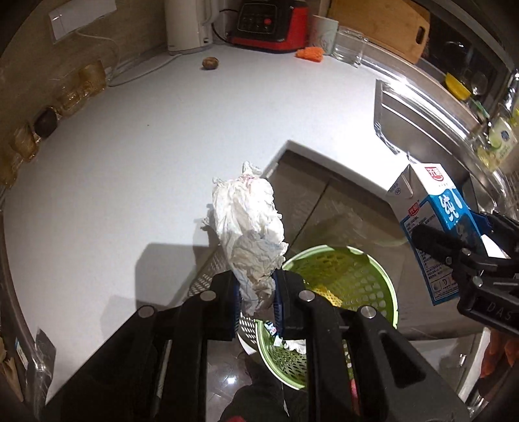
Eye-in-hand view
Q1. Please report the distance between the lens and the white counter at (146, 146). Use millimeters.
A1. Somewhere near 220 millimeters.

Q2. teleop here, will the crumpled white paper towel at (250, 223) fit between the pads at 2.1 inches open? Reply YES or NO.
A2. YES

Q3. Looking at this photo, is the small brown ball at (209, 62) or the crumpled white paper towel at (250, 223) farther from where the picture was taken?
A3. That would be the small brown ball.

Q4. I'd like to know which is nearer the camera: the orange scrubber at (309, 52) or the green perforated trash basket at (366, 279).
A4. I'd say the green perforated trash basket.

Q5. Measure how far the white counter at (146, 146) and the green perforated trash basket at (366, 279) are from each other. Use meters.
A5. Straight line: 0.446 meters.

